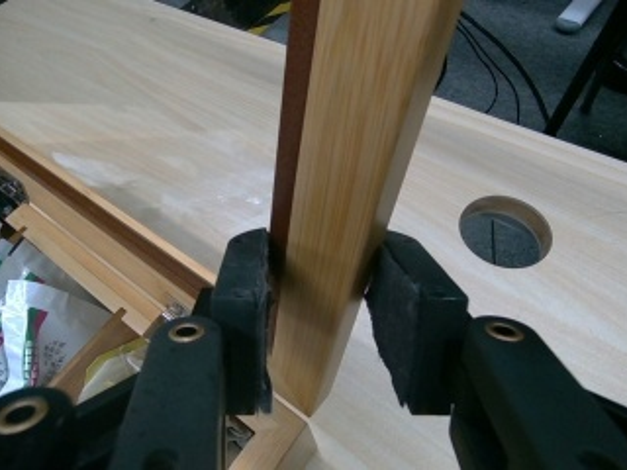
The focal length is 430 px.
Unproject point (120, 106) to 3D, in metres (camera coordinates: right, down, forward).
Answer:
(-0.158, -0.105, 0.335)

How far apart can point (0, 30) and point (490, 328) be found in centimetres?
53.8

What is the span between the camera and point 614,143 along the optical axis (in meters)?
1.11

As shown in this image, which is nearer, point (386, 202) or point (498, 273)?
point (386, 202)

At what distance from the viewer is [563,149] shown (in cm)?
28.8

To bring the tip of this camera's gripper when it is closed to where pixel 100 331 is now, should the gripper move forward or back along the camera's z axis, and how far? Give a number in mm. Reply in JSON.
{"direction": "forward", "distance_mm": 41}

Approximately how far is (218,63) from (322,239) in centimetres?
32.1

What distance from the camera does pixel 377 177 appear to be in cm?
7.3

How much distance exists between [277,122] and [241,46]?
0.10 m

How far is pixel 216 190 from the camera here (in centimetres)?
28.3

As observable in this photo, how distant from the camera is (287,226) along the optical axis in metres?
0.09

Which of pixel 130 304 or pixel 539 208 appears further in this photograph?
pixel 539 208

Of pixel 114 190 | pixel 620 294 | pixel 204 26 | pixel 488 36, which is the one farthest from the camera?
pixel 488 36

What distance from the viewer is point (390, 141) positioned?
6.8 centimetres

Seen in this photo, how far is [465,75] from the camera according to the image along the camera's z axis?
4.219 ft

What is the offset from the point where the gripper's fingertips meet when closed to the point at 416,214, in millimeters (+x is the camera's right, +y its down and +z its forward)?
(62, -19, 153)

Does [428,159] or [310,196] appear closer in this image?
[310,196]

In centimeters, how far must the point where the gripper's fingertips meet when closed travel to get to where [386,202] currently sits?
3.7

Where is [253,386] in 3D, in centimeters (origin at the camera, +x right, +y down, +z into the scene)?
(-1.1, 2.7, 7.5)

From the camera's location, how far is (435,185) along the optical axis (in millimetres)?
277

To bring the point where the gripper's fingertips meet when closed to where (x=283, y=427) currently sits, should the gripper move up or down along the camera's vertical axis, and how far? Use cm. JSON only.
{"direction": "down", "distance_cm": 5.5}

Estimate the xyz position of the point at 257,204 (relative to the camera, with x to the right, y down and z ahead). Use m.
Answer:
(-0.037, -0.020, 0.275)

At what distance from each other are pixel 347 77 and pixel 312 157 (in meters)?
0.02

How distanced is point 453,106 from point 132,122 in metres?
0.24

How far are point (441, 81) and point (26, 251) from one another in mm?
1299

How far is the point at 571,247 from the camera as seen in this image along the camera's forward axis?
24.9 cm

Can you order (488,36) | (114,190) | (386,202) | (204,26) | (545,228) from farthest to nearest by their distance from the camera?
(488,36) → (204,26) → (114,190) → (545,228) → (386,202)
